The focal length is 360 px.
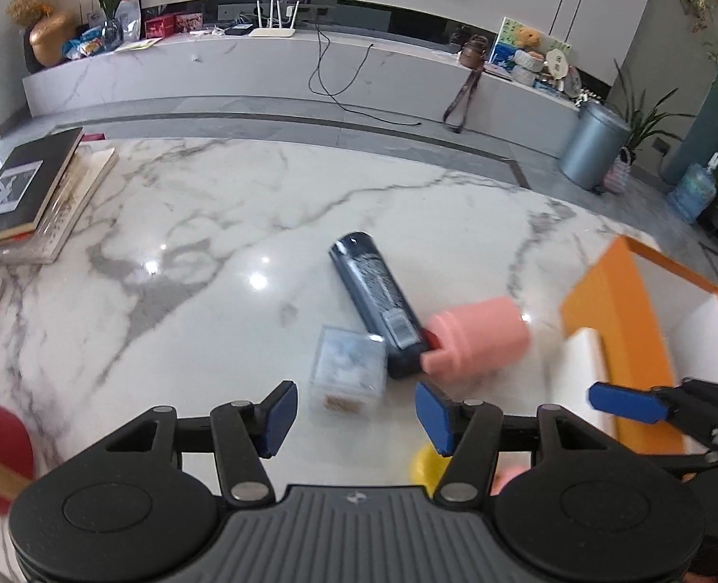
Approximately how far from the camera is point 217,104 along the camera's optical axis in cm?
135.0

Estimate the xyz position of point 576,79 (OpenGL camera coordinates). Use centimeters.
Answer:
(111.8, 110.0, -133.9)

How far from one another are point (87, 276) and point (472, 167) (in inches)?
51.92

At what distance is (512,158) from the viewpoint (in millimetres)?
1410

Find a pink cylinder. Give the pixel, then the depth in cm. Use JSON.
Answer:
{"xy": [479, 340], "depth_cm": 24.1}

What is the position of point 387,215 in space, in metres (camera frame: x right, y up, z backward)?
(0.031, 0.083, -0.385)

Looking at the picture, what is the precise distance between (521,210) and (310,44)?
1.28 meters

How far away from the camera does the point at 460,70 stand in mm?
1273

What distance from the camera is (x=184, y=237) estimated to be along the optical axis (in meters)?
0.33

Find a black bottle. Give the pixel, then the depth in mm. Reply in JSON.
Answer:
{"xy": [378, 302], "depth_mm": 275}

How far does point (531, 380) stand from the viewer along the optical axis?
0.932 feet

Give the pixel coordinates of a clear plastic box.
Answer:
(347, 369)

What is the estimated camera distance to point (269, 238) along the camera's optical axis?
339 mm

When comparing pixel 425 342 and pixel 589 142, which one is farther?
pixel 589 142

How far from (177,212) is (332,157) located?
21.0 cm

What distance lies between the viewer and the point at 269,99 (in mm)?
1421

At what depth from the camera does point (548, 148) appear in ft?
4.92

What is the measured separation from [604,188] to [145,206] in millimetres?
1884

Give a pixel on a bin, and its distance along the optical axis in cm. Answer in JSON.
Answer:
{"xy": [593, 145], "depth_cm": 125.2}

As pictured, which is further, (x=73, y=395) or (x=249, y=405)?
(x=73, y=395)

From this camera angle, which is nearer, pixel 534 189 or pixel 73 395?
pixel 73 395

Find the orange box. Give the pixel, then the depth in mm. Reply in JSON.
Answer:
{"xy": [641, 300], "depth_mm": 215}
